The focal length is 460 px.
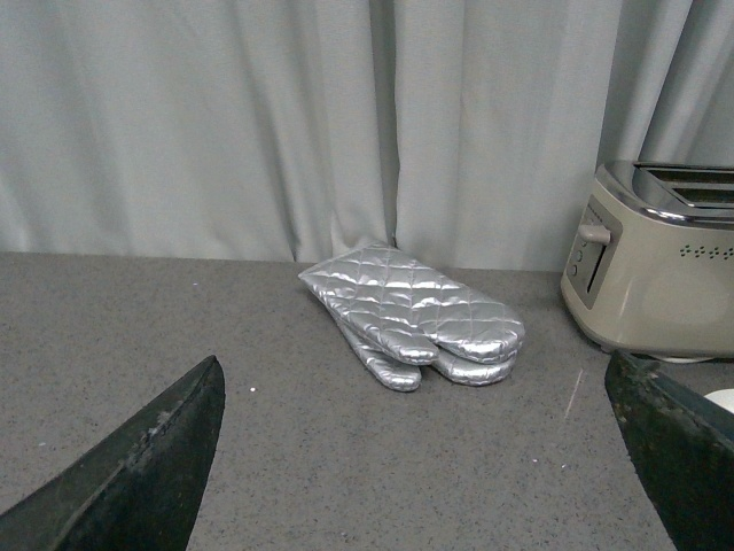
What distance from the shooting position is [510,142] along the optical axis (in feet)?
1.918

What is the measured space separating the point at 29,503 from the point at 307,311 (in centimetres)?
53.1

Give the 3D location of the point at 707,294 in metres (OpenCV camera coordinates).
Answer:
(0.349, 0.012, 0.465)

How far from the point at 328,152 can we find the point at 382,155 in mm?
71

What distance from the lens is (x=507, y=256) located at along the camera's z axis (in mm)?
682

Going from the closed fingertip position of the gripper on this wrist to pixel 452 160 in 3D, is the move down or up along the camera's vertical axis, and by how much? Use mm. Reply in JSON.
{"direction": "up", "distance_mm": 175}

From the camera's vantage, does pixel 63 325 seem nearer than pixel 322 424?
No

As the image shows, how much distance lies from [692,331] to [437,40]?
0.424 meters

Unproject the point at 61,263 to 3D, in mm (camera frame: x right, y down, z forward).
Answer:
(-452, -28, 672)

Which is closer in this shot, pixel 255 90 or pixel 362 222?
pixel 255 90

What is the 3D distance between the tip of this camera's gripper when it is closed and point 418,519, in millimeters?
310

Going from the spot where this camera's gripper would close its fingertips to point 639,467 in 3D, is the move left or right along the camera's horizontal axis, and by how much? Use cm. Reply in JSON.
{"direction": "right", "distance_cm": 4.2}

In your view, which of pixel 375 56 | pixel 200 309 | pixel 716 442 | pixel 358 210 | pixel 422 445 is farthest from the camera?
pixel 358 210

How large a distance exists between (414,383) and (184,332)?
28.3 cm

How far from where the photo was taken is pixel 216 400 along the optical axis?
92mm

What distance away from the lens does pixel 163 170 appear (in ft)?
2.026

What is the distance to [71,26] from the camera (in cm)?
52.7

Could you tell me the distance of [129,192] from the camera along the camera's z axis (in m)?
0.637

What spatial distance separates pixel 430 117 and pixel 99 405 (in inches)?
18.86

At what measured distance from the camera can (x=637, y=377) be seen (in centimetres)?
8.8

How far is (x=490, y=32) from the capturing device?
1.699ft

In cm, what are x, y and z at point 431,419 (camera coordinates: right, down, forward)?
(6.4, 13.4, 44.8)

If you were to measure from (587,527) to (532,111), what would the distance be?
45.1 cm

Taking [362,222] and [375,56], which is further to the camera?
[362,222]

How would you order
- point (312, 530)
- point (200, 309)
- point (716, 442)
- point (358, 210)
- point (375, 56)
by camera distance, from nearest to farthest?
point (716, 442) → point (312, 530) → point (375, 56) → point (200, 309) → point (358, 210)

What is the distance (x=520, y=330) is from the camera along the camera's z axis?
49.1 cm

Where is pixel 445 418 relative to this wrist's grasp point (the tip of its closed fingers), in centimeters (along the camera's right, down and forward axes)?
(6.7, 11.5, 34.8)
